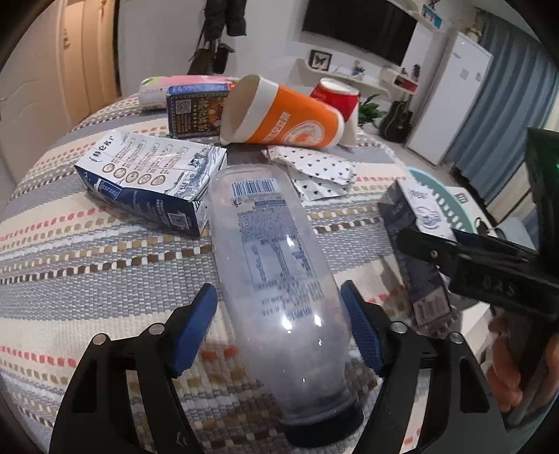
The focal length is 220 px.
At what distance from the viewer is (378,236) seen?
18.5 cm

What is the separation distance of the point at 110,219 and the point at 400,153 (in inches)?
97.87

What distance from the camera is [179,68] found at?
3.553 ft

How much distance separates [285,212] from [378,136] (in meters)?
2.515

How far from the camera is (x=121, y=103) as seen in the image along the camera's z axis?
0.794 feet

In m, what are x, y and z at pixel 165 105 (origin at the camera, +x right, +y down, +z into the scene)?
(-0.149, -0.165, 0.217)

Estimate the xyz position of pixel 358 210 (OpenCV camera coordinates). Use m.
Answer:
(0.077, -0.021, 0.198)

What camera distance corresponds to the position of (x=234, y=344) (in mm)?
110

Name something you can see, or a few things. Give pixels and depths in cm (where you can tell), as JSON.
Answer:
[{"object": "woven striped tablecloth", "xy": [87, 265]}, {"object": "orange paper cup", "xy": [283, 115], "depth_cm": 16.1}, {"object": "dark printed box", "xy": [192, 112], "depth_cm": 17.2}, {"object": "clear plastic bottle", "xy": [276, 265]}]

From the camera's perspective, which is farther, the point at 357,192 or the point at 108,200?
the point at 357,192

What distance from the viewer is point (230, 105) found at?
0.533 feet

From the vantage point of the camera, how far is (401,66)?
4.667ft

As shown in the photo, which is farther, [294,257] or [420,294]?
[420,294]

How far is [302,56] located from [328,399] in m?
1.891

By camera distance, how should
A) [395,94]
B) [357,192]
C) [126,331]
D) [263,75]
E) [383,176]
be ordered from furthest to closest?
[395,94] > [263,75] > [383,176] > [357,192] > [126,331]

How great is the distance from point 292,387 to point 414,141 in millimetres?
2692

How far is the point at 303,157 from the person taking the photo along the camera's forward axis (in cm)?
18.8

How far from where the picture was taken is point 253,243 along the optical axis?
0.108 meters
